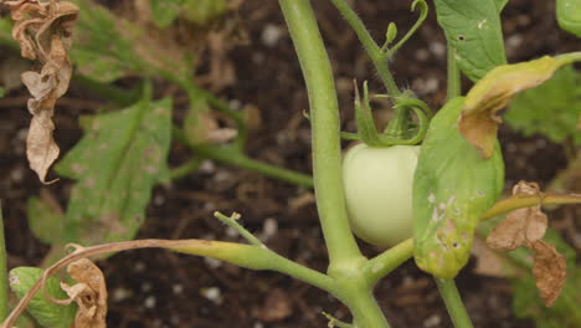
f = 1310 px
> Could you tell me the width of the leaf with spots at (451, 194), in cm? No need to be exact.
3 centimeters
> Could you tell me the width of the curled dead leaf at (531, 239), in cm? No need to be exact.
2 centimeters
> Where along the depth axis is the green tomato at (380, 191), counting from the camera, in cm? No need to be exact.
57 centimeters
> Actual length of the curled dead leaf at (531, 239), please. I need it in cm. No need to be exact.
5 centimeters
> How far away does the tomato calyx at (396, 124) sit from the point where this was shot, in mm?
576 millimeters
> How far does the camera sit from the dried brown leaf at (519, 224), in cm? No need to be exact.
54 centimeters
